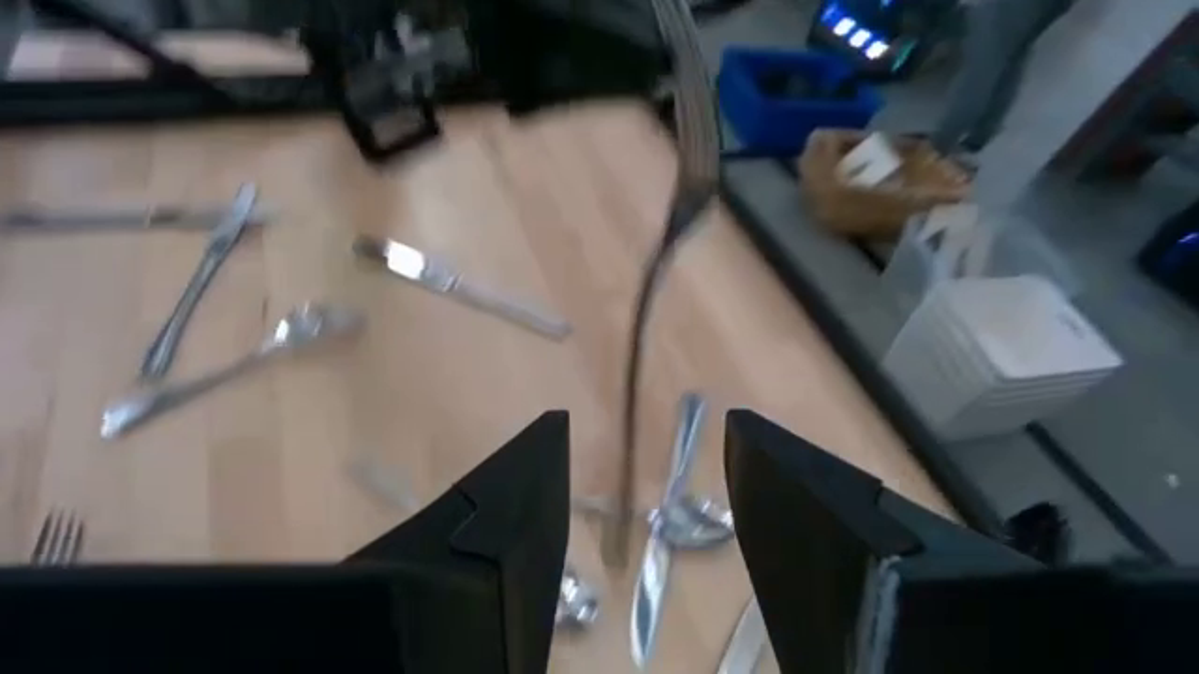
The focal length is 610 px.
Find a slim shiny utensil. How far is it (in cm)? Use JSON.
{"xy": [384, 251], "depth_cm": 56.9}
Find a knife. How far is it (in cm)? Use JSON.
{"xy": [656, 562], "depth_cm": 41.9}
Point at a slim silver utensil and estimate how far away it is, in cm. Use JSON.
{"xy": [227, 233], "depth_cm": 55.0}
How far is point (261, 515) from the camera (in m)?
0.398
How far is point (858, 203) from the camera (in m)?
1.987
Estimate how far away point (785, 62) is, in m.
2.489
